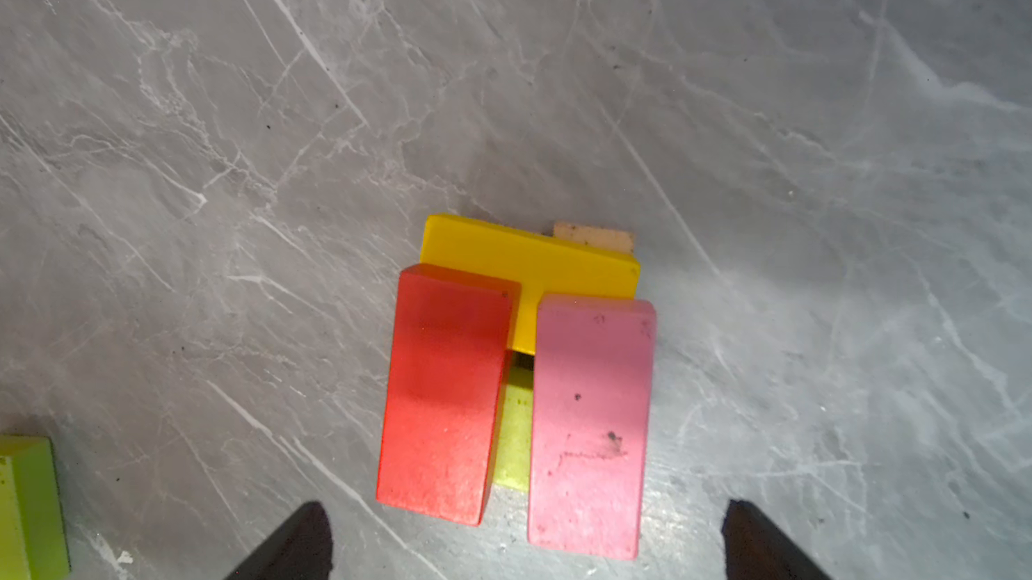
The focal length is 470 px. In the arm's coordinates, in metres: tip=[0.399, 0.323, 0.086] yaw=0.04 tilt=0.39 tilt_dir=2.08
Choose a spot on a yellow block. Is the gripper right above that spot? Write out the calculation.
Yellow block: at (528, 274)
Where the gripper would land: (538, 460)
Offset right in the image ≈ -0.004 m
Offset up in the image ≈ 0.042 m
Image right, in the arm's axes = (cos(yaw), sin(yaw)) = (cos(0.04), sin(0.04)) = (0.999, 0.040)
Image up, in the arm's axes = (-sin(yaw), cos(yaw)) = (-0.040, 0.999)
Move = offset right × image right + offset up × image up = -0.004 × (0.999, 0.040) + 0.042 × (-0.040, 0.999) = (-0.006, 0.042) m
Target = tip + move = (0.399, 0.323) + (-0.006, 0.042) = (0.393, 0.365) m
Distance to move = √((-0.006)² + 0.042²) = 0.042 m
Lined up (within 0.02 m)? 0.042 ≥ 0.02, so no
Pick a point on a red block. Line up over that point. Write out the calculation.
Red block: at (444, 389)
Where the gripper would land: (538, 460)
Offset right in the image ≈ -0.024 m
Offset up in the image ≈ 0.016 m
Image right, in the arm's axes = (cos(yaw), sin(yaw)) = (cos(0.04), sin(0.04)) = (0.999, 0.040)
Image up, in the arm's axes = (-sin(yaw), cos(yaw)) = (-0.040, 0.999)
Move = offset right × image right + offset up × image up = -0.024 × (0.999, 0.040) + 0.016 × (-0.040, 0.999) = (-0.025, 0.015) m
Target = tip + move = (0.399, 0.323) + (-0.025, 0.015) = (0.374, 0.338) m
Distance to move = √((-0.025)² + 0.015²) = 0.029 m
Lined up before the move (within 0.02 m)? 0.029 ≥ 0.02, so no
